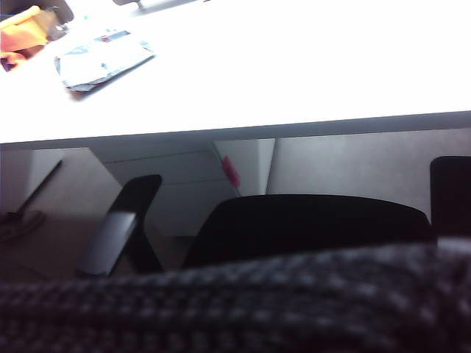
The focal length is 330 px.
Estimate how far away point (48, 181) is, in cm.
233.5
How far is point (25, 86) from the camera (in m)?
1.019
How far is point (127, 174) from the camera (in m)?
1.180
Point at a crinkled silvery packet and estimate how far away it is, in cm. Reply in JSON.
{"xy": [104, 59], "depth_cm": 80.8}
